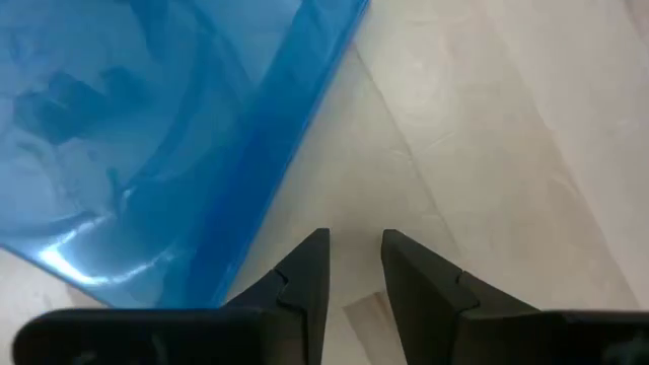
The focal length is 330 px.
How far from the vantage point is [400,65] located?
0.369 feet

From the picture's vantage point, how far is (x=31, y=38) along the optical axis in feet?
0.380

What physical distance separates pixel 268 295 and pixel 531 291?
0.093 metres

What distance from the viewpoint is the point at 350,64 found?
0.373 feet

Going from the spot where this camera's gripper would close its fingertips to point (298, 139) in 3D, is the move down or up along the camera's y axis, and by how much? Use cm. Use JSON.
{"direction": "up", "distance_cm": 3.4}

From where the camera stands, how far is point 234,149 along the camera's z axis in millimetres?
115

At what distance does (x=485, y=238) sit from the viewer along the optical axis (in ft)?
0.361

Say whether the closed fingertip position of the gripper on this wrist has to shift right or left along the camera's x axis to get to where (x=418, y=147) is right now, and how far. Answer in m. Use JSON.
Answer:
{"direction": "right", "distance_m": 0.020}

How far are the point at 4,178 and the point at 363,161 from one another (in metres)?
0.129

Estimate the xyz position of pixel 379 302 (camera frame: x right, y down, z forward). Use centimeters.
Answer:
(1.8, 4.0, 11.3)

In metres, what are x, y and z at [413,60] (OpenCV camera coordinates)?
(0.029, -0.042, 0.112)

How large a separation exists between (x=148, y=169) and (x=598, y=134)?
15.3cm

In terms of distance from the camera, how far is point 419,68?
112 millimetres

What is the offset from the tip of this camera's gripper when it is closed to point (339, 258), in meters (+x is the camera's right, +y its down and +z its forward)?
(-0.006, 0.007, 0.005)

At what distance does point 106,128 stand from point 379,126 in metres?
0.096

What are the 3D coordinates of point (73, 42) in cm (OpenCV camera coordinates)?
(-8.9, -5.0, 11.5)

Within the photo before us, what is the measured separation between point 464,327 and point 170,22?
125mm

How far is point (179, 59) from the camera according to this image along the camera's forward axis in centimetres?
11.3

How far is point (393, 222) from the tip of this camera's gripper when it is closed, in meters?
0.014

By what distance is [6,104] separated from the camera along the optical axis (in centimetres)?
11.6

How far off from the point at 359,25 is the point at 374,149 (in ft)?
0.141

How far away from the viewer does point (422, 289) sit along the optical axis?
0.072m
